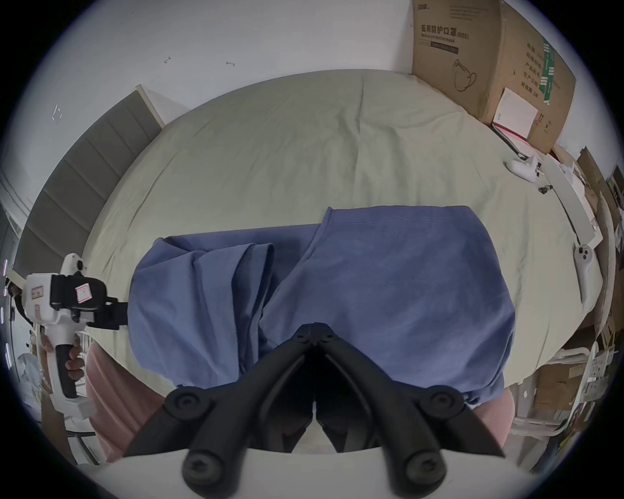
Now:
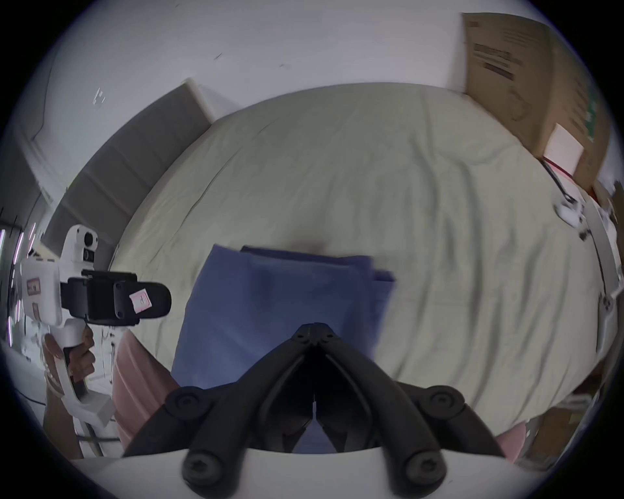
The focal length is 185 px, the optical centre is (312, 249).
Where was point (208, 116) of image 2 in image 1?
[159, 121]
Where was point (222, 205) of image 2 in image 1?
[161, 203]
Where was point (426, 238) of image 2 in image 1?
[342, 199]
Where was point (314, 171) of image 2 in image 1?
[240, 157]
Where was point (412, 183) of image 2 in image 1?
[332, 152]
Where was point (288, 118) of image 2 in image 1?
[227, 113]
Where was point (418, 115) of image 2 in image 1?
[353, 94]
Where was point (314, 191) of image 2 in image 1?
[237, 175]
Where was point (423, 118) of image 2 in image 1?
[357, 96]
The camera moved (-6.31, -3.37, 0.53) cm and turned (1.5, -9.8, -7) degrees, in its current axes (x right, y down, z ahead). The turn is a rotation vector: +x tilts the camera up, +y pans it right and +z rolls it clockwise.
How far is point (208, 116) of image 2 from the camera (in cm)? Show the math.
Same point in image 1: (159, 121)
Lens distortion: too large to triangulate
Depth ≈ 86.1 cm
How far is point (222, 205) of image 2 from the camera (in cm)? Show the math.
Same point in image 1: (161, 203)
Lens distortion: too large to triangulate
Depth ≈ 33.9 cm
